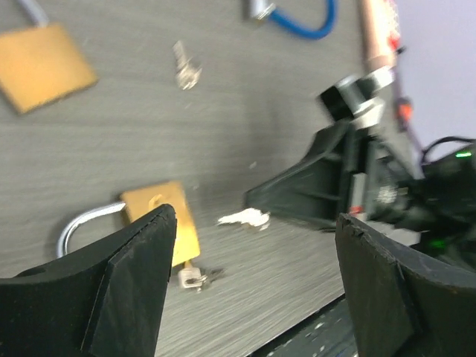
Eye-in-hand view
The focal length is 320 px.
Operator: On which side should I place a label so it stays clear of the padlock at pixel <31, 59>, right or left?
Robot: right
Operator: If a background remover erased everything farther away than the nearer of the small silver key at pixel <189, 66> and the padlock, would the small silver key at pixel <189, 66> be erased?
Robot: yes
Operator: If the two were slid sideways, each keeping its distance from the camera, until they overlapped in the picture, which of the padlock or the small silver key at pixel <189, 66> would be on top?
Robot: the padlock
Operator: Would rotating the camera to the right push the padlock further from the centre of view?
Robot: yes
